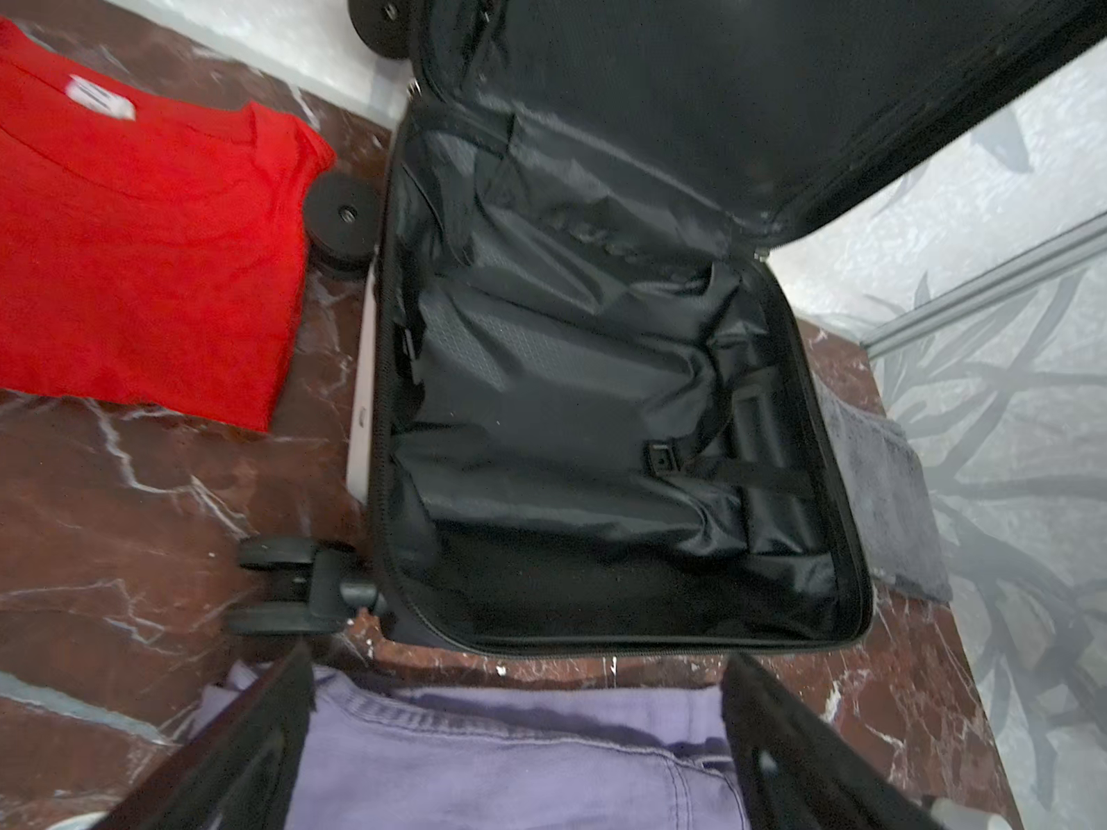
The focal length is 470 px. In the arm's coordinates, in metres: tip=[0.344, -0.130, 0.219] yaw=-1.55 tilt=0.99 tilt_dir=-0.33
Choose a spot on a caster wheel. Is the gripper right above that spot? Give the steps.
Caster wheel: at (339, 201)
Going straight down, the gripper lands at: (344, 667)
Offset right in the image ~ -0.043 m
Offset up in the image ~ 0.269 m
Image right, in the arm's axes = (cos(yaw), sin(yaw)) = (cos(-1.55), sin(-1.55)) = (0.021, -1.000)
Image up, in the arm's axes = (-sin(yaw), cos(yaw)) = (1.000, 0.021)
Move = offset right * image right + offset up * image up = -0.043 * (0.021, -1.000) + 0.269 * (1.000, 0.021) = (0.268, 0.049) m
Goal = tip + move = (0.344, -0.130) + (0.268, 0.049) = (0.612, -0.081) m
Distance to move = sqrt(0.268**2 + 0.049**2) = 0.272 m
Lined up (within 0.02 m)? 0.272 >= 0.02, so no
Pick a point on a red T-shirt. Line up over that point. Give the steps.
Red T-shirt: at (80, 250)
Going straight down, the gripper lands at: (344, 667)
Offset right in the image ~ -0.167 m
Offset up in the image ~ 0.197 m
Image right, in the arm's axes = (cos(yaw), sin(yaw)) = (cos(-1.55), sin(-1.55)) = (0.021, -1.000)
Image up, in the arm's axes = (-sin(yaw), cos(yaw)) = (1.000, 0.021)
Move = offset right * image right + offset up * image up = -0.167 * (0.021, -1.000) + 0.197 * (1.000, 0.021) = (0.193, 0.171) m
Goal = tip + move = (0.344, -0.130) + (0.193, 0.171) = (0.537, 0.041) m
Distance to move = sqrt(0.193**2 + 0.171**2) = 0.258 m
Lined up before the move (within 0.02 m)? 0.258 >= 0.02, so no
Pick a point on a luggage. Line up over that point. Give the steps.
Luggage: at (608, 496)
Going straight down, the gripper lands at: (344, 667)
Offset right in the image ~ 0.175 m
Offset up in the image ~ 0.104 m
Image right, in the arm's axes = (cos(yaw), sin(yaw)) = (cos(-1.55), sin(-1.55)) = (0.021, -1.000)
Image up, in the arm's axes = (-sin(yaw), cos(yaw)) = (1.000, 0.021)
Move = offset right * image right + offset up * image up = 0.175 * (0.021, -1.000) + 0.104 * (1.000, 0.021) = (0.108, -0.173) m
Goal = tip + move = (0.344, -0.130) + (0.108, -0.173) = (0.452, -0.303) m
Distance to move = sqrt(0.108**2 + (-0.173)**2) = 0.204 m
Lined up before the move (within 0.02 m)? 0.204 >= 0.02, so no
